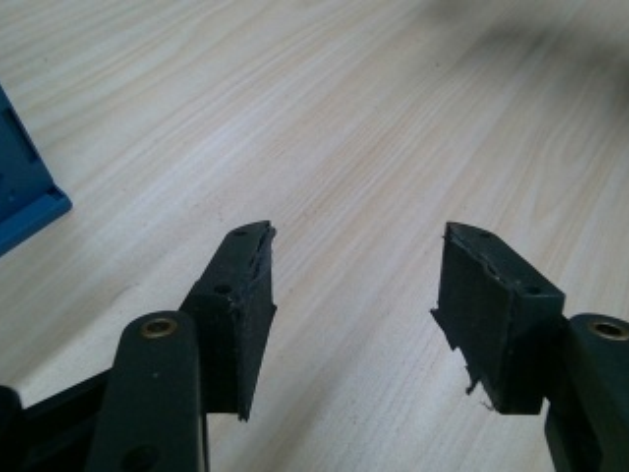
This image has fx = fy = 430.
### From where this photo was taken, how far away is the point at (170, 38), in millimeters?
Approximately 225 mm

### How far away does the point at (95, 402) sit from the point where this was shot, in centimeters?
Approximately 6.6 cm

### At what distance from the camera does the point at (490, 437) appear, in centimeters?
Approximately 15.0 cm

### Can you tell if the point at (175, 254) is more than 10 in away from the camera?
Nope

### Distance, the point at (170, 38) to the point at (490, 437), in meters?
Approximately 0.237 m

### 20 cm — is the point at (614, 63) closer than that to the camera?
Nope

